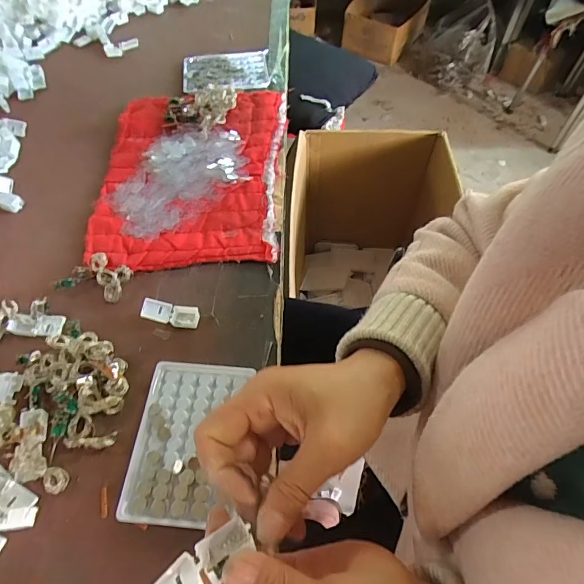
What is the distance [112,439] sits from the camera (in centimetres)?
34.2

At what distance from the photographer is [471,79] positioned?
1.810 m

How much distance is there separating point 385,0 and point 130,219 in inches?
87.97

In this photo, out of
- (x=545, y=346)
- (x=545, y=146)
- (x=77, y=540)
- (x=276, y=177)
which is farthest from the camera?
(x=545, y=146)

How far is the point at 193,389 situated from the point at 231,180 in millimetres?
264

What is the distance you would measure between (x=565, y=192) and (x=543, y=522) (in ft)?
0.534

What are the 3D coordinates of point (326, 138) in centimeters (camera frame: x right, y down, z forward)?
(7.7, -34.7, 91.5)

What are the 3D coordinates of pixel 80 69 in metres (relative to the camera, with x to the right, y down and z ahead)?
(-0.348, -0.366, 0.664)

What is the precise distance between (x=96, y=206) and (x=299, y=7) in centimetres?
216.6

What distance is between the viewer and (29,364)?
380 millimetres

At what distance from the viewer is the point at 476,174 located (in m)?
1.526

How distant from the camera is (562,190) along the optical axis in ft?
0.662

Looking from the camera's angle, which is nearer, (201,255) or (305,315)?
(201,255)

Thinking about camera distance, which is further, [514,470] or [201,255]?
[201,255]

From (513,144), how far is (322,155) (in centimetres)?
107.6

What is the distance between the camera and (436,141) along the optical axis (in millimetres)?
915

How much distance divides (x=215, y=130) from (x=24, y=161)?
0.854 ft

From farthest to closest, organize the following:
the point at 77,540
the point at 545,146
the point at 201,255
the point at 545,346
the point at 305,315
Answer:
the point at 545,146, the point at 305,315, the point at 201,255, the point at 77,540, the point at 545,346

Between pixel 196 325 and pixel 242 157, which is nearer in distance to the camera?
pixel 196 325

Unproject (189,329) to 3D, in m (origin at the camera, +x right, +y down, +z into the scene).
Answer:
(-0.103, 0.038, 0.405)

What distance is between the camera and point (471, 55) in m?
1.814

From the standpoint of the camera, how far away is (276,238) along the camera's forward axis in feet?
1.513

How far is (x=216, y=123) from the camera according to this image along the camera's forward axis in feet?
1.838
